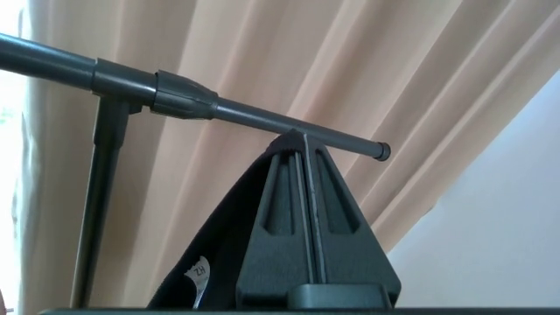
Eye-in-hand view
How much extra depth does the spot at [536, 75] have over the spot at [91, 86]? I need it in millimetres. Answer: 365 mm
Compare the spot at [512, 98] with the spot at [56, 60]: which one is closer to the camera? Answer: the spot at [56, 60]
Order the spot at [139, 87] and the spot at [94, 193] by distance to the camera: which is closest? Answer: the spot at [139, 87]
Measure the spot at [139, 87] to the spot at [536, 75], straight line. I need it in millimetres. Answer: 724 mm
